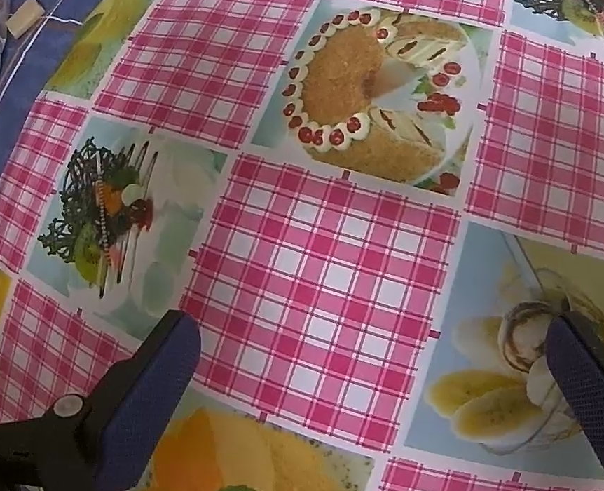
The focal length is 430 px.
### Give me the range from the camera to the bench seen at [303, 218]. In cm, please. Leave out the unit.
21.6

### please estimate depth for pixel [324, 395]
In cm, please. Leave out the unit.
19.4

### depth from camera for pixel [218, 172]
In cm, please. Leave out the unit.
23.2

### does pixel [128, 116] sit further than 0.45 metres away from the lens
nope

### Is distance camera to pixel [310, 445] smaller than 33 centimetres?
yep

